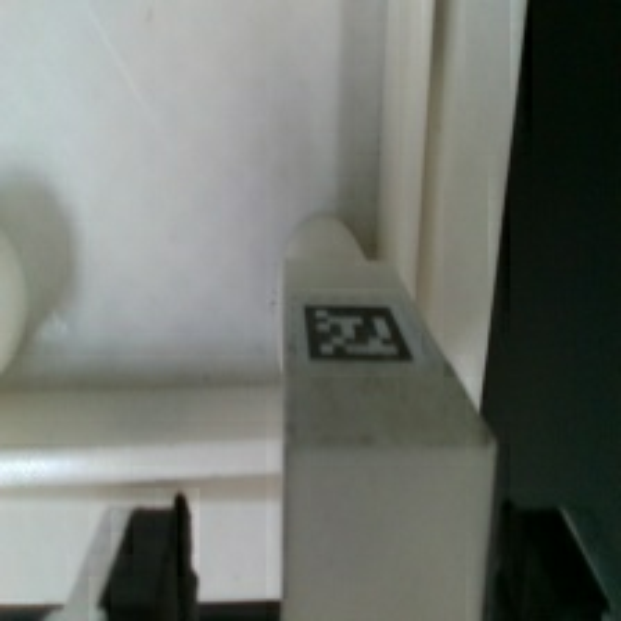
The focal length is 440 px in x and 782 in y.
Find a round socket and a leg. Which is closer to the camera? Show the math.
Round socket: pixel (15, 292), depth ≈ 14.3 cm
Leg: pixel (375, 417), depth ≈ 7.0 cm
Comparison: 7.0 < 14.3
Answer: leg
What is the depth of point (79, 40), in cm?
13.6
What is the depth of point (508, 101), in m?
0.13
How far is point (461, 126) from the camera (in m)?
0.13
